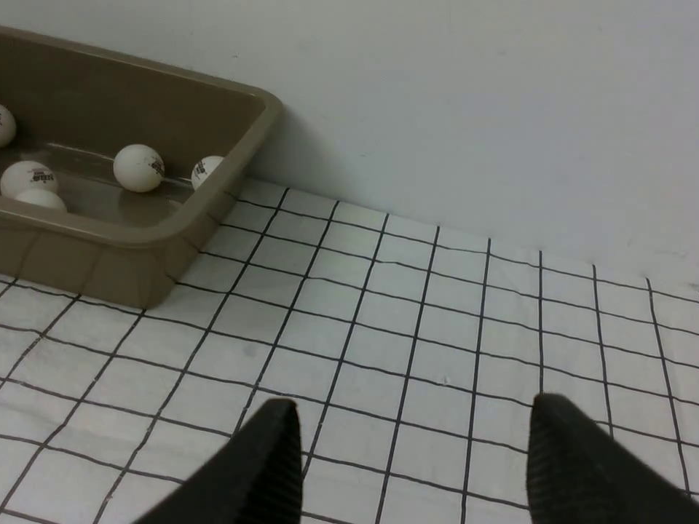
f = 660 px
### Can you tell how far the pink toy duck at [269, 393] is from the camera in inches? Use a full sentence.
There isn't a pink toy duck in this view.

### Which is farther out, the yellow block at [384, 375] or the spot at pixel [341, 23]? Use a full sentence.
There isn't a yellow block in this view.

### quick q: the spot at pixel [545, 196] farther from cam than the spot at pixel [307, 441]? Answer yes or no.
yes

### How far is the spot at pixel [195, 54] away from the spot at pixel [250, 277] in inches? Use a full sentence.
The spot at pixel [250, 277] lies at a distance from the spot at pixel [195, 54] of about 7.7 in.

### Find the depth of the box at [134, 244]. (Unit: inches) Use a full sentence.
Measured from the camera, the box at [134, 244] is 15.6 in away.

